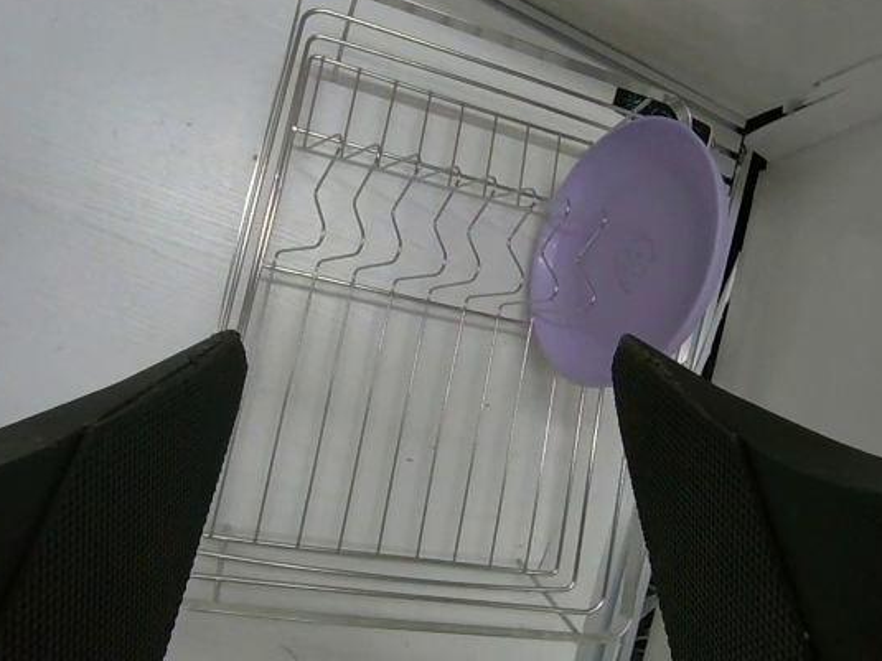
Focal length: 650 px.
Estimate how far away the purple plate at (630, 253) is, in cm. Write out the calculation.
True size ≈ 19.2 cm
Edges: (594, 384), (668, 119)
Size in the image = sqrt((668 - 594)^2 + (384 - 119)^2) = 275 px
Distance = focal length * true size / size in the image = 650 * 19.2 / 275 = 45.4 cm
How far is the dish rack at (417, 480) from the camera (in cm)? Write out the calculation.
True size ≈ 50.5 cm
Edges: (413, 629), (487, 28)
Size in the image = sqrt((487 - 413)^2 + (629 - 28)^2) = 606 px
Distance = focal length * true size / size in the image = 650 * 50.5 / 606 = 54.2 cm
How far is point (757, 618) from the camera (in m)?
0.079
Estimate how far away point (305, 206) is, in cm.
51.1
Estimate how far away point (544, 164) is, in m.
0.576
